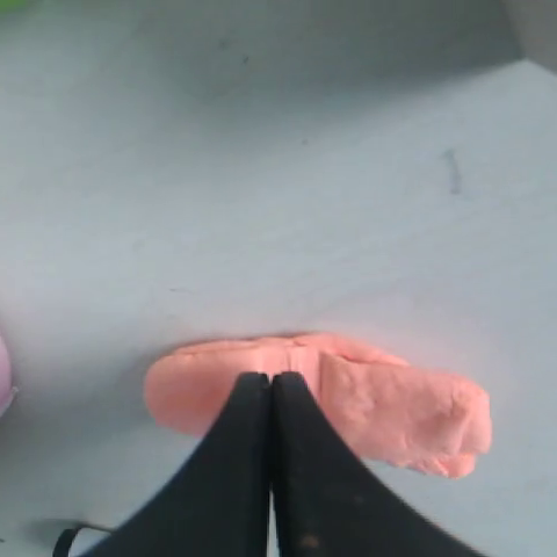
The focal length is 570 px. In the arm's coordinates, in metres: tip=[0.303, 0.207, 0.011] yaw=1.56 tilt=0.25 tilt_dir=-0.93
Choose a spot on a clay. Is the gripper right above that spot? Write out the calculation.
Clay: at (396, 407)
Where the gripper would land: (285, 365)
Offset right in the picture ≈ 0.025 m
Offset up in the picture ≈ -0.003 m
Picture right, in the arm's axes = (cos(yaw), sin(yaw)) = (cos(1.56), sin(1.56)) = (0.011, 1.000)
Picture up, in the arm's axes = (-sin(yaw), cos(yaw)) = (-1.000, 0.011)
Move = offset right × picture right + offset up × picture up = 0.025 × (0.011, 1.000) + (-0.003) × (-1.000, 0.011) = (0.003, 0.025) m
Goal = tip + move = (0.303, 0.207) + (0.003, 0.025) = (0.306, 0.232) m
Distance to move = √(0.003² + 0.025²) = 0.025 m
Lined up (within 0.02 m)? 0.025 ≥ 0.02, so no
